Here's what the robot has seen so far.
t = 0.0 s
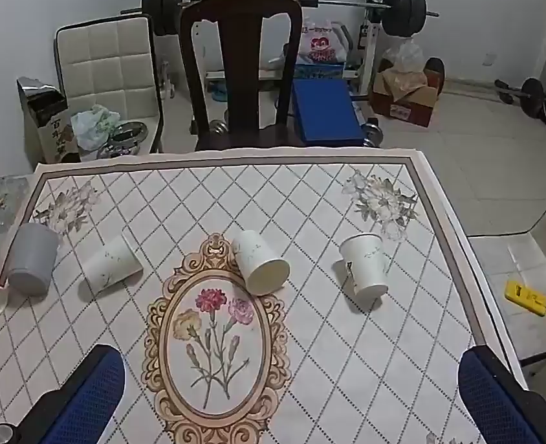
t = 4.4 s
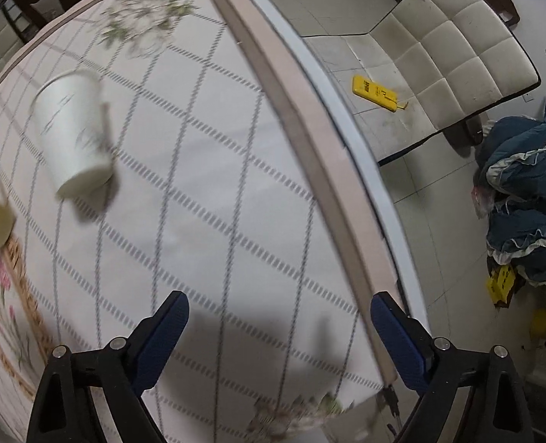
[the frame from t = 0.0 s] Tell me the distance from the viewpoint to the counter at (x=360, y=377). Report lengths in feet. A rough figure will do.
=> The depth of the counter at (x=360, y=377) is 2 ft.
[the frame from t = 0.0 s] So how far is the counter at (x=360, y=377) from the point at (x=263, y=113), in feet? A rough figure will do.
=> Measured point to point, the counter at (x=360, y=377) and the point at (x=263, y=113) are 6 ft apart.
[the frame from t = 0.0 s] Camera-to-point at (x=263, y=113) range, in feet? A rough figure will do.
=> The picture puts the point at (x=263, y=113) at a depth of 7 ft.
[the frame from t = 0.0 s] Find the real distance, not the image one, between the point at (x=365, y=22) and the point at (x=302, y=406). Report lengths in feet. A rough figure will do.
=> A string stretched from the point at (x=365, y=22) to the point at (x=302, y=406) would measure 7 ft.
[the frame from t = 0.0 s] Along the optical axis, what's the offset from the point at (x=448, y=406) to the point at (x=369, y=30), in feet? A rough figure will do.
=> The depth of the point at (x=369, y=30) exceeds that of the point at (x=448, y=406) by 5 ft.
